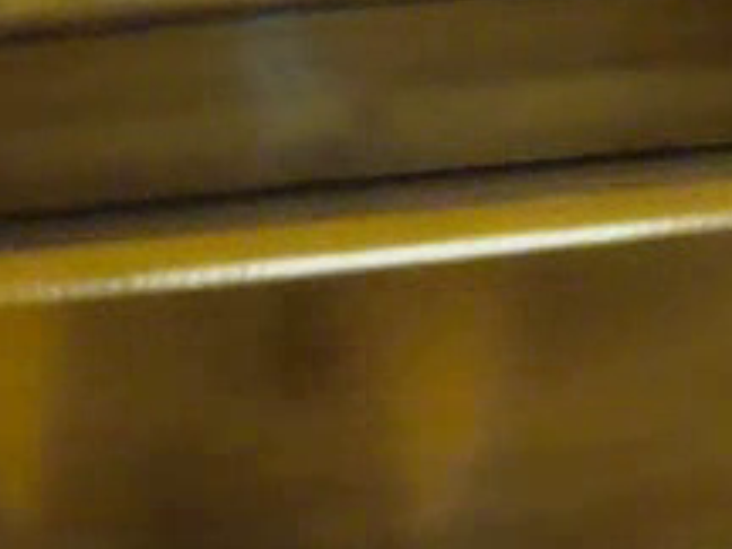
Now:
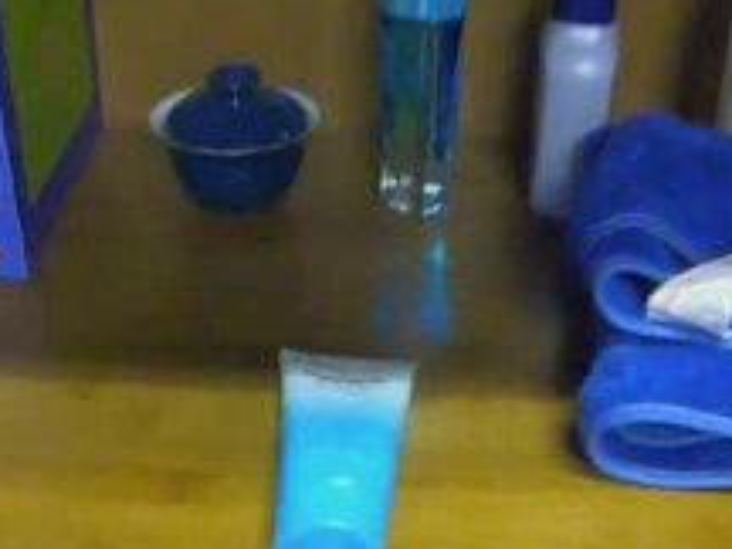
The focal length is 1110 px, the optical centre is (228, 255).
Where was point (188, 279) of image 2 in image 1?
out of view
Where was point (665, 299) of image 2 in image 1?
out of view
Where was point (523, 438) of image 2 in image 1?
out of view
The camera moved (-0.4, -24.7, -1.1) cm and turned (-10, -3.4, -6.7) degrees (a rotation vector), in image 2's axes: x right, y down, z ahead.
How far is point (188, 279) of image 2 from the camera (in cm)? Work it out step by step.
In image 1: out of view, so can't triangulate
Estimated depth ≈ 45.5 cm
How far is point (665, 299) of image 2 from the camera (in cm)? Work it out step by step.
In image 1: out of view, so can't triangulate
Estimated depth ≈ 31.7 cm
